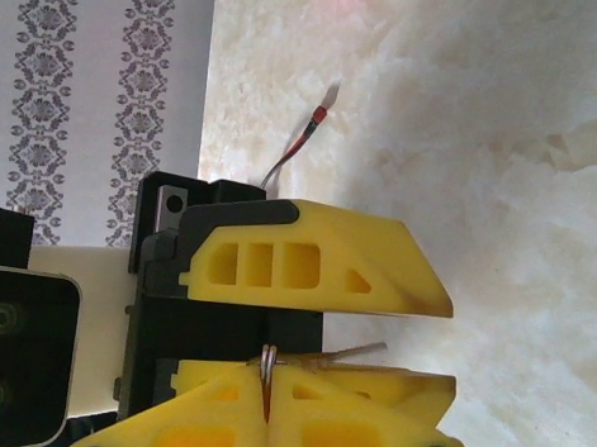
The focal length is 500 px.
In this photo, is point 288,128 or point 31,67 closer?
point 288,128

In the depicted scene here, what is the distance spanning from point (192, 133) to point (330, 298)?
677mm

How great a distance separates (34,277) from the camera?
0.121 m

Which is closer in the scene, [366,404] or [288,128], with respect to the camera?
[366,404]

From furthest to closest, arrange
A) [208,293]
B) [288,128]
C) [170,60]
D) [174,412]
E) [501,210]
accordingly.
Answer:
[170,60], [288,128], [501,210], [208,293], [174,412]

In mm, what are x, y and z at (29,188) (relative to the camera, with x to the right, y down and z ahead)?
(-357, -47, 634)

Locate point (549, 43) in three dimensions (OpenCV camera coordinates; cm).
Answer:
(13.9, -10.0, 28.2)

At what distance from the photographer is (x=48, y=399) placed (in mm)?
122

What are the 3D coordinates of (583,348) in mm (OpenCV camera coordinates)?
(144, 64, 266)

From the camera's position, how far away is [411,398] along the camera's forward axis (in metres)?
0.102

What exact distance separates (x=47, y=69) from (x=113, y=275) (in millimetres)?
577

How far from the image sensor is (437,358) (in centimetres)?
34.1

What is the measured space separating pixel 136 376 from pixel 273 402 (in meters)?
0.079

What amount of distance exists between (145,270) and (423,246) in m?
0.244

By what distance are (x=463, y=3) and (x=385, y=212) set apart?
153 millimetres

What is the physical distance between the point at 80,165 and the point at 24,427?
2.007 ft

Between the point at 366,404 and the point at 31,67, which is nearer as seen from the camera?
the point at 366,404

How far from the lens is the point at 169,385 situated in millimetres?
139

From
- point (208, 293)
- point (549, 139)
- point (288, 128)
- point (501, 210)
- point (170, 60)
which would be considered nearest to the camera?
point (208, 293)

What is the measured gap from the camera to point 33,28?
1.984 ft

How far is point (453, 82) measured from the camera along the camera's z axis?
335mm

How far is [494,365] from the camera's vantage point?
12.07 inches

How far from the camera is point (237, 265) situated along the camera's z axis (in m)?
0.129
